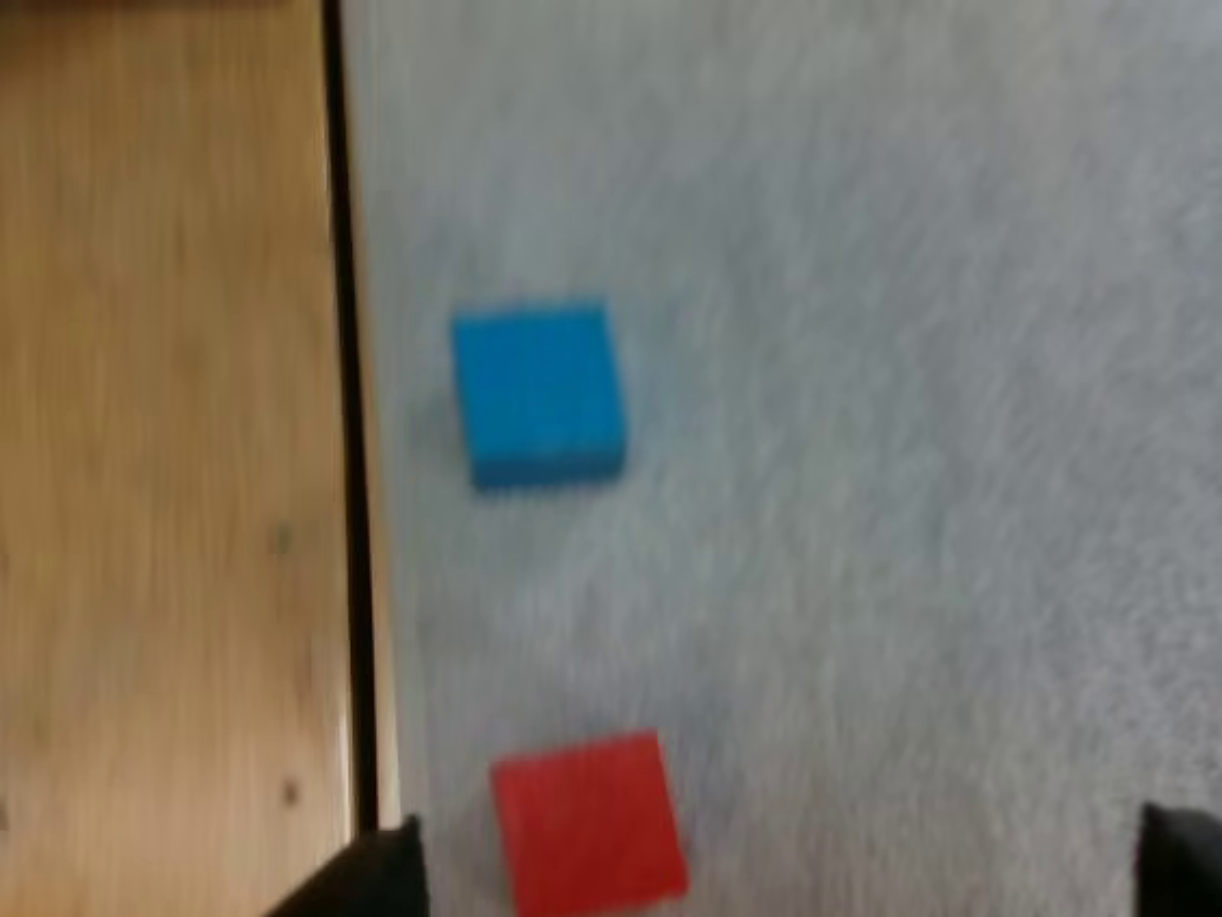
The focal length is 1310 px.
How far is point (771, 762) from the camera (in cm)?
34.9
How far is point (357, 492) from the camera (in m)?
0.355
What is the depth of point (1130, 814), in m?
0.357
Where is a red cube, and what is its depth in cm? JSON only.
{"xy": [587, 827], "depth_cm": 30.1}
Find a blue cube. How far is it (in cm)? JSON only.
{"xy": [537, 390], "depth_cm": 32.6}
